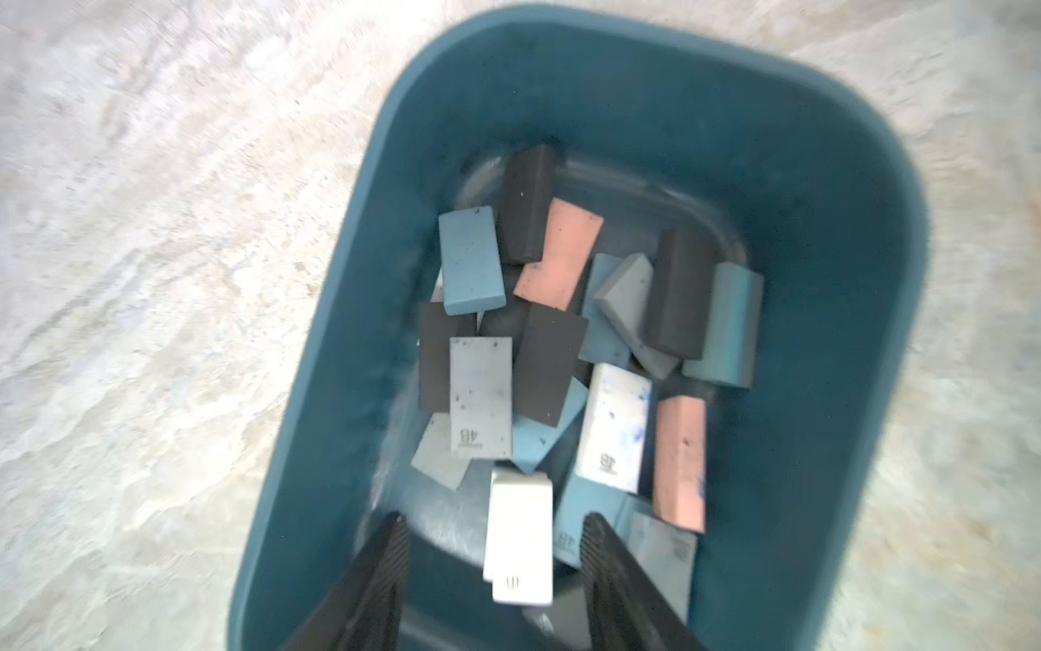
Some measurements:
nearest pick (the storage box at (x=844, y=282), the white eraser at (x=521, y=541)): storage box
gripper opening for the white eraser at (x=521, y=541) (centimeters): 2.4
